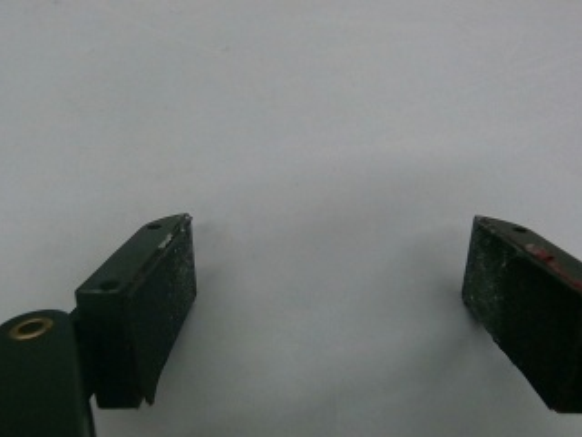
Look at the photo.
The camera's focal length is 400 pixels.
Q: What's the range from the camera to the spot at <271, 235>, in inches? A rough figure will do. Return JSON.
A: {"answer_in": 5}
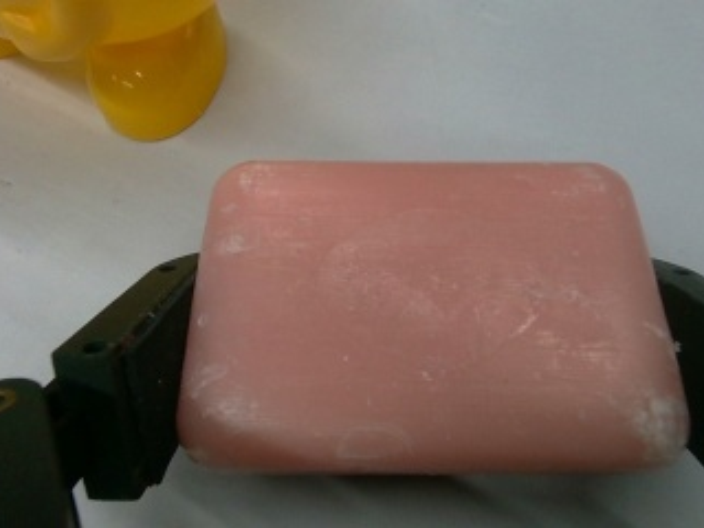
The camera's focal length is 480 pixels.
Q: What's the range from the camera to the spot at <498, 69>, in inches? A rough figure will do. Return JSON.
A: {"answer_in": 5}
